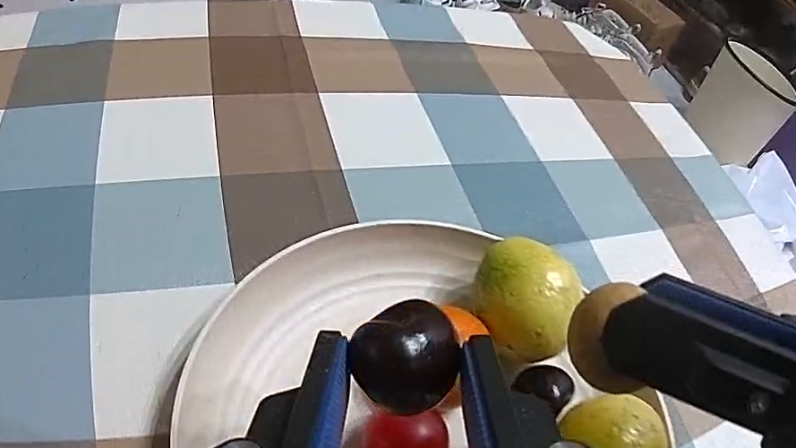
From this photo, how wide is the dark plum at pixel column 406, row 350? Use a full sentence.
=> Side to side, the width of the dark plum at pixel column 406, row 350 is about 2.5 cm.
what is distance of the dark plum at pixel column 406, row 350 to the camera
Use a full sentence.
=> Seen from the camera, the dark plum at pixel column 406, row 350 lies at a depth of 11.6 cm.
